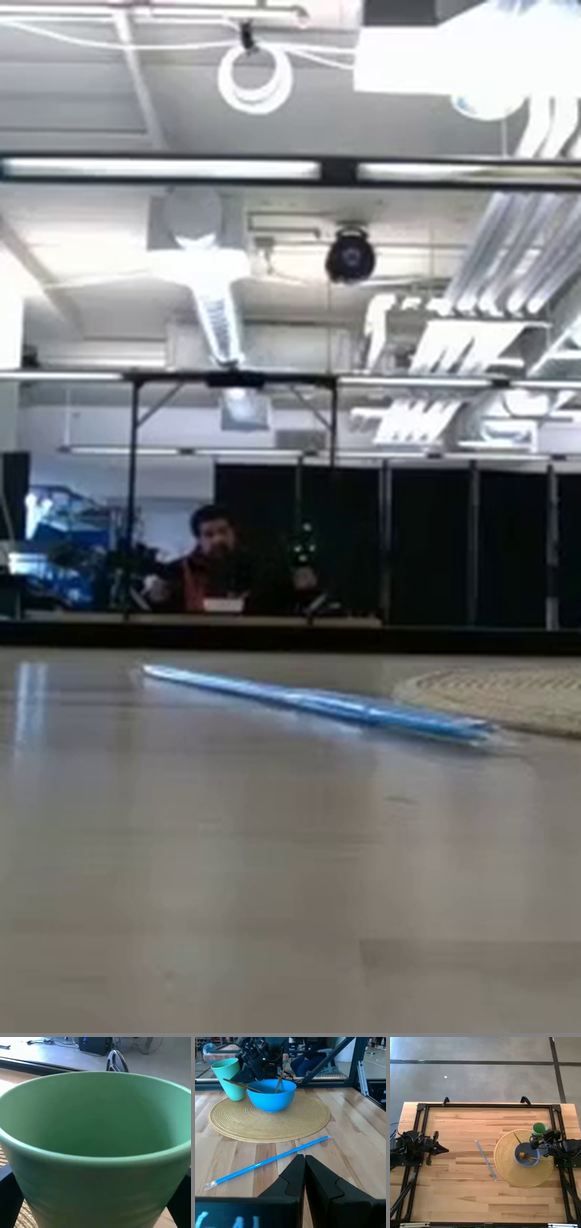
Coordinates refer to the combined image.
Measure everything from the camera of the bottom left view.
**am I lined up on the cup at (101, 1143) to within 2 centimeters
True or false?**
True

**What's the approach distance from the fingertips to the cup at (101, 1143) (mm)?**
Approximately 20 millimeters.

